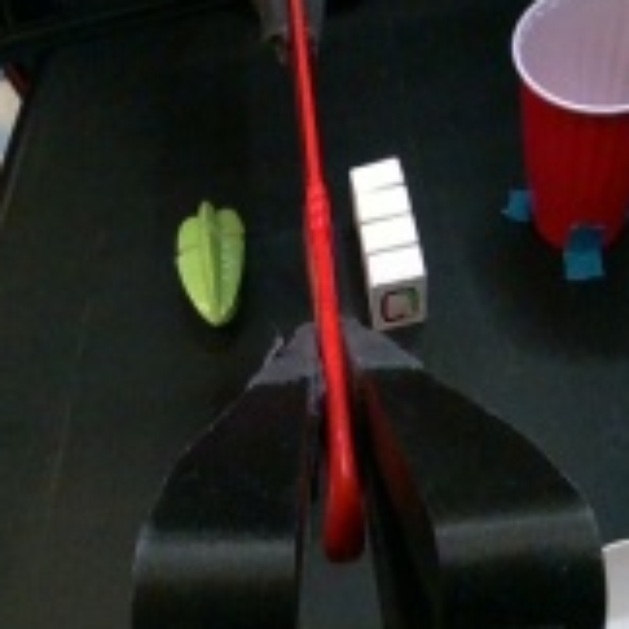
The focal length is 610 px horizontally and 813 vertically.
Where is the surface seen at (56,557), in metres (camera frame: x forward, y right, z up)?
(0.376, -0.160, -0.113)

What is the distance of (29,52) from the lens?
0.681 m

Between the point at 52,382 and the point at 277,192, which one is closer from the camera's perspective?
the point at 52,382

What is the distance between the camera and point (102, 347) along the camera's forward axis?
1.486 ft

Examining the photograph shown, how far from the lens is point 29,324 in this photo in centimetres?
47.5

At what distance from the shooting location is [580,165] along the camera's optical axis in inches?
14.60

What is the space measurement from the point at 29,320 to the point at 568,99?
426mm

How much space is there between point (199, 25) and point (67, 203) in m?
0.221

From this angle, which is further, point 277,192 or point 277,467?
point 277,192

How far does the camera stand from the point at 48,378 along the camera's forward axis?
0.446 m

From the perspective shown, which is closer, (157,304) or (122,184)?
(157,304)

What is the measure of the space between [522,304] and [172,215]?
0.931 ft

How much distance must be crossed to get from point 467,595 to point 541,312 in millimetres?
368

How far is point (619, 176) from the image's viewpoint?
0.374m

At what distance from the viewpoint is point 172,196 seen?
0.525 meters

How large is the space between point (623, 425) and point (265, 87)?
1.250 ft

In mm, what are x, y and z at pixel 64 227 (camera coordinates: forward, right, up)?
(525, -219, 57)

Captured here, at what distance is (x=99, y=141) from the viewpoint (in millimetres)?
579

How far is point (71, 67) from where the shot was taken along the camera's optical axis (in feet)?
2.140

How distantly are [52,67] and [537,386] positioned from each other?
1.838ft

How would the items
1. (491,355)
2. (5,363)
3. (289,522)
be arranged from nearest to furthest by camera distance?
(289,522), (491,355), (5,363)

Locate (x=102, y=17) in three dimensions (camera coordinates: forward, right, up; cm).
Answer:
(66.8, -23.7, 24.9)

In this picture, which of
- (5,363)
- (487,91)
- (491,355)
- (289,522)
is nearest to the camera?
(289,522)
